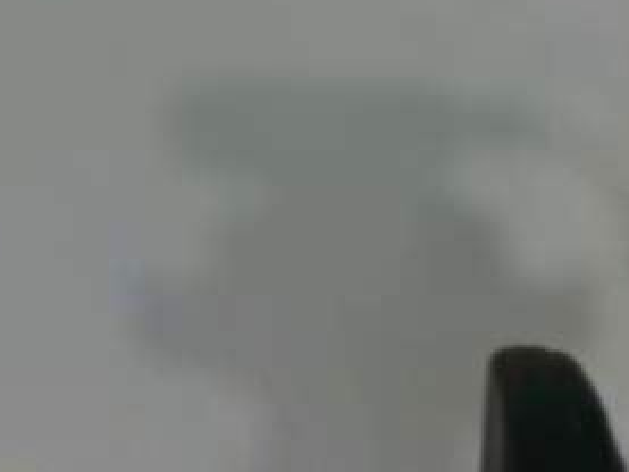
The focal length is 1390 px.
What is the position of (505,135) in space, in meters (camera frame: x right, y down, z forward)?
(0.072, -0.038, 0.526)

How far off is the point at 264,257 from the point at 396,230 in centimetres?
5.2

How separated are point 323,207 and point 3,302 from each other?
5.17 inches

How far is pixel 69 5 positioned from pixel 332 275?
0.487 feet

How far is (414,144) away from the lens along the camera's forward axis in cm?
52.9

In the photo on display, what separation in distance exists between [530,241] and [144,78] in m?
0.161

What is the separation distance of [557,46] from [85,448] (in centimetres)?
23.7

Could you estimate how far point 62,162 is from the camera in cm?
54.2

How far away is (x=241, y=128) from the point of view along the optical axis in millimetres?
535

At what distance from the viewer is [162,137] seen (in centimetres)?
53.8

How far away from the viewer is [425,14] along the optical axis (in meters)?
0.528

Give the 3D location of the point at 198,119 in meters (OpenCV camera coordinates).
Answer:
(-0.045, -0.045, 0.537)

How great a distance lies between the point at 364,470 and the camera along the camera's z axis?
53.2 cm

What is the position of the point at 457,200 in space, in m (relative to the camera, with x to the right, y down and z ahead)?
(0.054, -0.013, 0.528)

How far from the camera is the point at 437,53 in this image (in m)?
0.528

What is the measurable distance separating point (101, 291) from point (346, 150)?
110 millimetres

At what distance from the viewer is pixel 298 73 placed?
1.748ft

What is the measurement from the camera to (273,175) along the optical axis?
1.753ft
